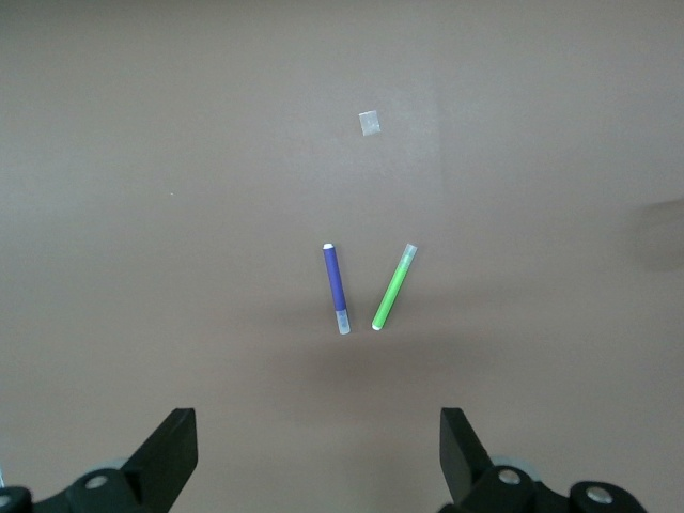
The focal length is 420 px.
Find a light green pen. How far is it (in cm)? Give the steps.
Pixel: (395, 283)
Edges: (375, 329), (413, 245)
Span in pixels = sqrt((413 - 375)^2 + (329 - 245)^2) = 92 px
True span: about 13.2 cm
Distance = focal length * true span / span in pixels = 420 * 13.2 / 92 = 60.3 cm
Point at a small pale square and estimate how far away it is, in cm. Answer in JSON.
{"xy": [369, 120], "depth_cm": 55.2}
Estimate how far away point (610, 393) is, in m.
0.582
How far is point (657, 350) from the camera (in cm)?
56.7
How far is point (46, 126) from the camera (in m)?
0.598
